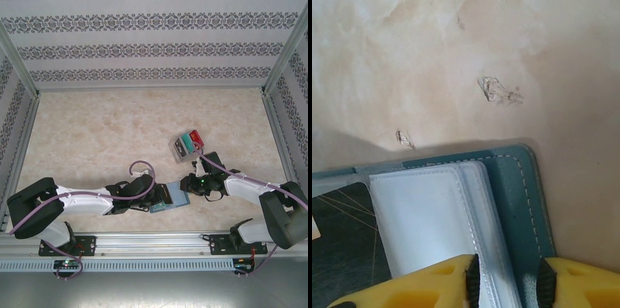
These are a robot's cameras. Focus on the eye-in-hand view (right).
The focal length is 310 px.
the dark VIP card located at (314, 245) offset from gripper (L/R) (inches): left: 3.2
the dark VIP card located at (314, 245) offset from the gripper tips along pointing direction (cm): 2.7
